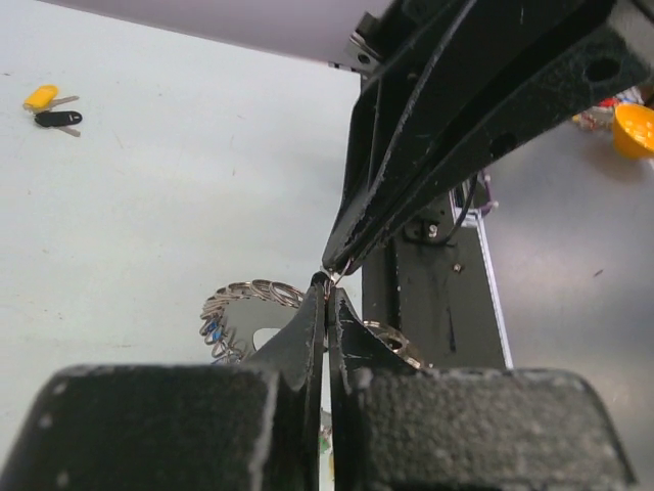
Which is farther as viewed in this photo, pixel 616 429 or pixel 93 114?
pixel 93 114

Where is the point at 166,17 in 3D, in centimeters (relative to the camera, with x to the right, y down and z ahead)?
(-28.0, -39.2, 67.2)

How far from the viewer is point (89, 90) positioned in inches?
20.56

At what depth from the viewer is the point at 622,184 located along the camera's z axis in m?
0.665

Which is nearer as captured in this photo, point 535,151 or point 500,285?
point 500,285

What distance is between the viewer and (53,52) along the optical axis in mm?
546

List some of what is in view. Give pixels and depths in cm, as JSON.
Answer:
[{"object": "black-tagged key", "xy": [57, 119], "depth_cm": 48.0}, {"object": "yellow-tagged key", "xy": [41, 98], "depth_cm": 48.9}]

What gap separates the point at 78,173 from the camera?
0.450 meters

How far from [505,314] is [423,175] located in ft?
1.264

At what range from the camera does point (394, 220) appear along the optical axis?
149 millimetres

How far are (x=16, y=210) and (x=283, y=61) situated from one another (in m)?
0.436

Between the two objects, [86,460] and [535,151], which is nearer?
[86,460]

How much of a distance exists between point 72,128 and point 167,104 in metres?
0.120

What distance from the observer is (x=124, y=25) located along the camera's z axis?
613 mm

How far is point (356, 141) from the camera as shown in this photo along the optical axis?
177 millimetres

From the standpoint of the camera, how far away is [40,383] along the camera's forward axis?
0.331 metres

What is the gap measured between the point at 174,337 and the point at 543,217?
51.4 cm

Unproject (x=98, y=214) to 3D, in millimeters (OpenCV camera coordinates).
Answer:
(-251, -37, 428)
